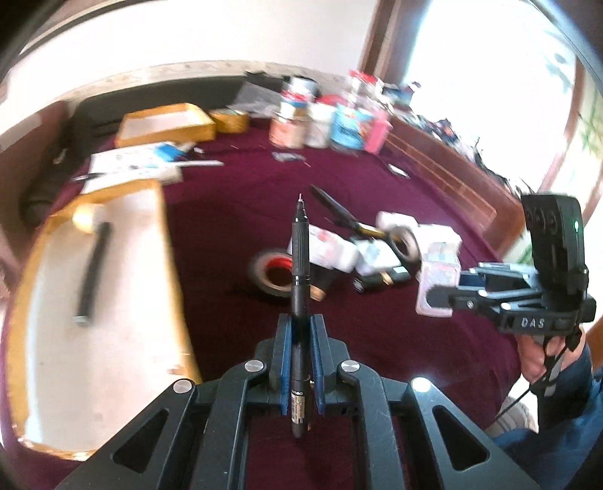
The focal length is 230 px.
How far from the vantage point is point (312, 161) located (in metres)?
0.463

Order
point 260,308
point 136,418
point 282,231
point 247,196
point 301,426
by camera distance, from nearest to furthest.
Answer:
point 136,418, point 301,426, point 260,308, point 282,231, point 247,196

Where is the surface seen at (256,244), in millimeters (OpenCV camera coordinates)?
(-48, -18, 260)

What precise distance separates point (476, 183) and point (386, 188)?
2.398 ft

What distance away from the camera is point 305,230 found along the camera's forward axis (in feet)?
0.369

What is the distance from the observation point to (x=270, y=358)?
0.276ft

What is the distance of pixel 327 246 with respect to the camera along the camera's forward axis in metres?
0.210

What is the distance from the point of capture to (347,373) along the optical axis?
0.072 metres

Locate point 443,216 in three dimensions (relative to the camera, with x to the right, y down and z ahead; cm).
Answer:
(32.7, -9.9, 44.3)

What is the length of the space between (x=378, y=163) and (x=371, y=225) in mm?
319

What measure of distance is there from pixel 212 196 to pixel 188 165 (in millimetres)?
117

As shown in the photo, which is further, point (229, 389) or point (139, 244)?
point (139, 244)

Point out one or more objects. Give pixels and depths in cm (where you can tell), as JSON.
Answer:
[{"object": "tray", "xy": [166, 241]}, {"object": "black pen", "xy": [300, 264], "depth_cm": 11.2}]

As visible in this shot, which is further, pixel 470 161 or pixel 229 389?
pixel 470 161

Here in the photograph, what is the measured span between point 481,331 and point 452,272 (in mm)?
163

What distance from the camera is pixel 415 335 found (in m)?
0.213

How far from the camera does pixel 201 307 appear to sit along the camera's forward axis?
19.1 centimetres

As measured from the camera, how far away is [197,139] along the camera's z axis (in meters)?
0.436
